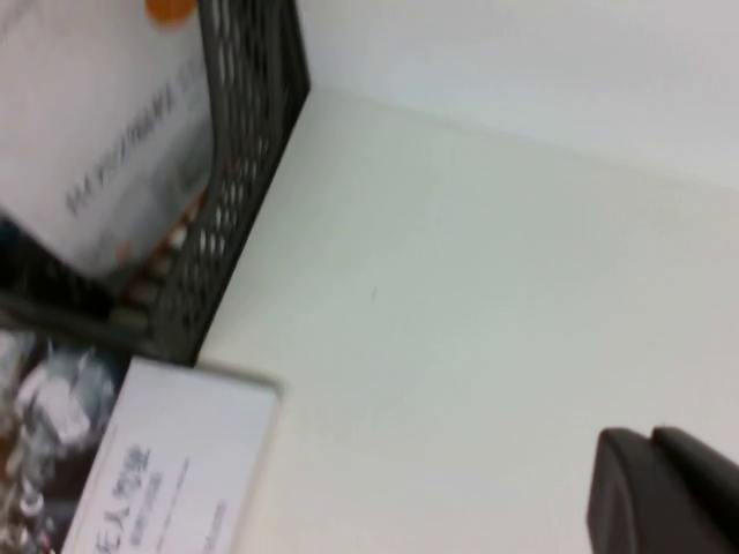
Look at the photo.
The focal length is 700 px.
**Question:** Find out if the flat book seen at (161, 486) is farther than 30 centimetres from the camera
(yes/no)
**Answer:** yes

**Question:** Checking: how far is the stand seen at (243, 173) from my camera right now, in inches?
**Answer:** 19.3 inches

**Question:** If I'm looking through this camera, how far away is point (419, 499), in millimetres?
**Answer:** 457 millimetres

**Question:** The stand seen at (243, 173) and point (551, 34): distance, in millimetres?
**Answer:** 222 millimetres

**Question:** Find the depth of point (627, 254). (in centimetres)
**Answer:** 51.1 centimetres

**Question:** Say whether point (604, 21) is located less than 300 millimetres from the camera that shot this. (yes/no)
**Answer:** no

